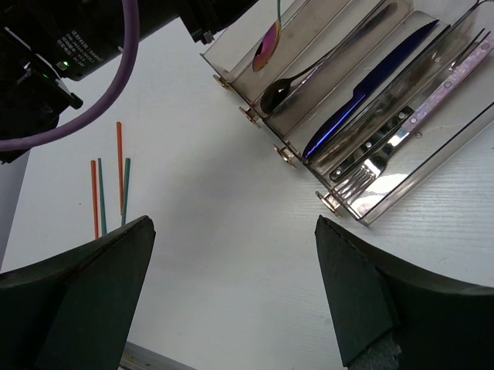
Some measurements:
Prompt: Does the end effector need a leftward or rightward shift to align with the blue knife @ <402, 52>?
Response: Right, no doubt.

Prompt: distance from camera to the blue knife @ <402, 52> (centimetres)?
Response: It's roughly 35.6 centimeters from the lens.

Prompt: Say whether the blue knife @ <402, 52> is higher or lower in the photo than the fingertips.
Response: In the photo, the blue knife @ <402, 52> appears higher than the fingertips.

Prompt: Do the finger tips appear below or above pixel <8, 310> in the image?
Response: In the image, the finger tips are above pixel <8, 310>.

